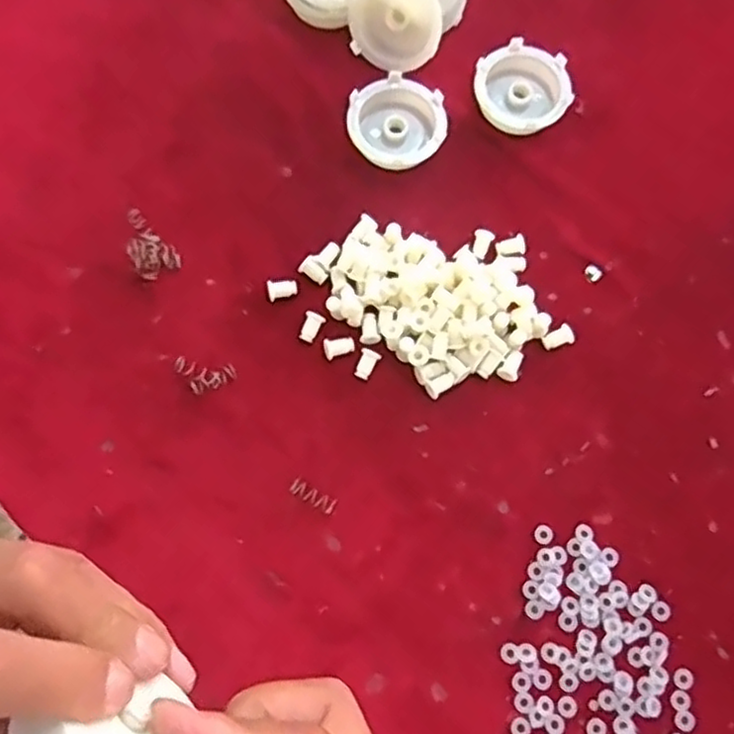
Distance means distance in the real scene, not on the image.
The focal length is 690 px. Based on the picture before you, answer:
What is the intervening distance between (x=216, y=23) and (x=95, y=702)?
409 millimetres

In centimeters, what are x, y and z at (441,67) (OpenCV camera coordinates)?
(4.6, -18.5, 42.6)

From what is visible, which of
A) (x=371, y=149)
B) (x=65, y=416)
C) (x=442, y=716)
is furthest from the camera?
(x=371, y=149)

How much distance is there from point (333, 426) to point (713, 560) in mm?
213

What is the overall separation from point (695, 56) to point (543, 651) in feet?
1.248

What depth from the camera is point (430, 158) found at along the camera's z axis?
16.41 inches

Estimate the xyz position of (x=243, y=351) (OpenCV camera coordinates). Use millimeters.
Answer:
(-68, -8, 382)

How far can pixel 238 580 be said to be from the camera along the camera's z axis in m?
0.350

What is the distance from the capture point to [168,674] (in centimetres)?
22.7

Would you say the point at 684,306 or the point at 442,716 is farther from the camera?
the point at 684,306

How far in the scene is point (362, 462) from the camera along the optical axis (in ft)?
1.217

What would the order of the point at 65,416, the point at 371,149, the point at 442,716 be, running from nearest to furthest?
1. the point at 442,716
2. the point at 65,416
3. the point at 371,149

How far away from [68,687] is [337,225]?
0.941 feet

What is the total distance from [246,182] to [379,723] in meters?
0.306

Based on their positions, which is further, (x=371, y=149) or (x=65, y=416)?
(x=371, y=149)

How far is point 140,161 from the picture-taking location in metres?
0.410

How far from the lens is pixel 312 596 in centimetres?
35.1

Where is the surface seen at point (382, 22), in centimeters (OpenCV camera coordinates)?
(0.9, -21.3, 42.7)

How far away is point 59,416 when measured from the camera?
375 millimetres

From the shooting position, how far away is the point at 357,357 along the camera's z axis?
38.4 centimetres

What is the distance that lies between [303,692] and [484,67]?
0.368 meters

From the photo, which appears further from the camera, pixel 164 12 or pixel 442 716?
pixel 164 12

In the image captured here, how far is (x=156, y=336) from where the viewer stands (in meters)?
0.383
